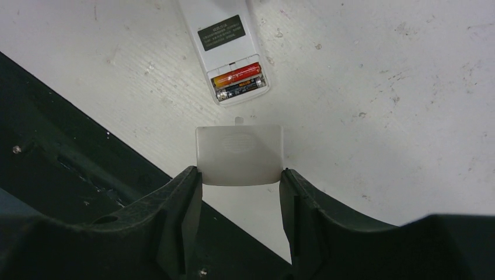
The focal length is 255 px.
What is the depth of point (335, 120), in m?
0.248
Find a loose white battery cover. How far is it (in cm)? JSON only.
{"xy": [240, 154], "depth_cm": 14.1}
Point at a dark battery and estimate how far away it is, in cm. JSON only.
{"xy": [240, 88], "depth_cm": 22.8}
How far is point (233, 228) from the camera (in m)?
0.287
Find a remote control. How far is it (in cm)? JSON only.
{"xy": [221, 35], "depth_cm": 21.1}
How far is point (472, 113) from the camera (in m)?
0.242
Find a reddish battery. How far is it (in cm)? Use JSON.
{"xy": [236, 73], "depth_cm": 22.2}
